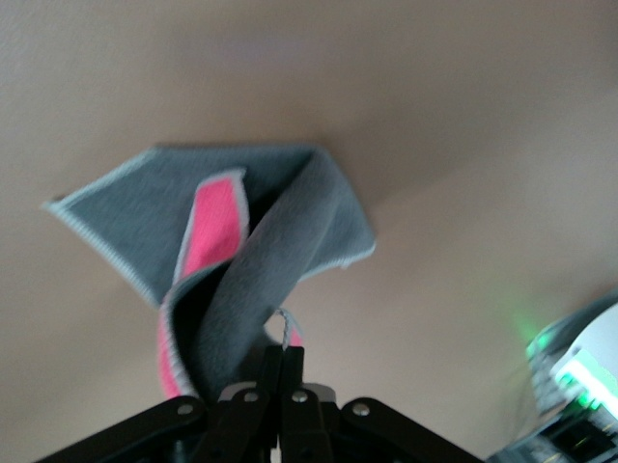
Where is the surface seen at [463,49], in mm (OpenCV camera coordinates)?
(98, -118, 238)

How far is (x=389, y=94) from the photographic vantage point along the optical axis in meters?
0.240

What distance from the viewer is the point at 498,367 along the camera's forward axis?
459 mm

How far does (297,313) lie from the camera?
316 millimetres

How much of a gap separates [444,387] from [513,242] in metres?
0.205

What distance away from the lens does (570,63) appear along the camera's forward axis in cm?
26.4

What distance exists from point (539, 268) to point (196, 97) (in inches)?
14.15

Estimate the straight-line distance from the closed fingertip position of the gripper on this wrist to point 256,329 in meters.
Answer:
0.022

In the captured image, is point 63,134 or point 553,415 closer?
point 63,134

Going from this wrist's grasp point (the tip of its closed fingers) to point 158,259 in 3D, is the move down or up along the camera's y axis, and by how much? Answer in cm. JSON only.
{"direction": "up", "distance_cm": 4.1}

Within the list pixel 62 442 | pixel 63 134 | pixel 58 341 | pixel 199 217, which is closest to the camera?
pixel 63 134

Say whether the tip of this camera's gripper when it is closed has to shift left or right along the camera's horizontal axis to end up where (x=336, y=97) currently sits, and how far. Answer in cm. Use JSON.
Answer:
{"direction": "right", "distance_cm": 2.6}

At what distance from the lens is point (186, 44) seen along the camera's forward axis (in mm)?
195

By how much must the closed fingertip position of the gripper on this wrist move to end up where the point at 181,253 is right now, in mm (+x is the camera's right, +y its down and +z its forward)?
(-78, -46, 90)

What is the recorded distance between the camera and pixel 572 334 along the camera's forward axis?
0.467 metres

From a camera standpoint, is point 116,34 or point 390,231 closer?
point 116,34

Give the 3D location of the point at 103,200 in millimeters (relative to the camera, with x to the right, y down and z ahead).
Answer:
(-125, -20, 223)

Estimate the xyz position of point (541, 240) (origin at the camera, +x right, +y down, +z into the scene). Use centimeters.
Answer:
(22.0, 0.7, 35.5)

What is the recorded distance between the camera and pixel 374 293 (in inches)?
12.98

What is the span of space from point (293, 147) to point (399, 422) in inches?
6.98

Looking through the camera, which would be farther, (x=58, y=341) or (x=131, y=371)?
(x=131, y=371)

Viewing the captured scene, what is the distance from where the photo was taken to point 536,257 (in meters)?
0.367

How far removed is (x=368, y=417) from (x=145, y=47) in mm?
199

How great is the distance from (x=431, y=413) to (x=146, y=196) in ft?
1.418

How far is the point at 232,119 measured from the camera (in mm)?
221

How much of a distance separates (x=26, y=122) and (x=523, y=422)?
700 mm

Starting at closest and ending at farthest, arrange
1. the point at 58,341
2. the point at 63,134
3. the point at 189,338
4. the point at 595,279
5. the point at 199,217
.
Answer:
the point at 189,338
the point at 63,134
the point at 199,217
the point at 58,341
the point at 595,279
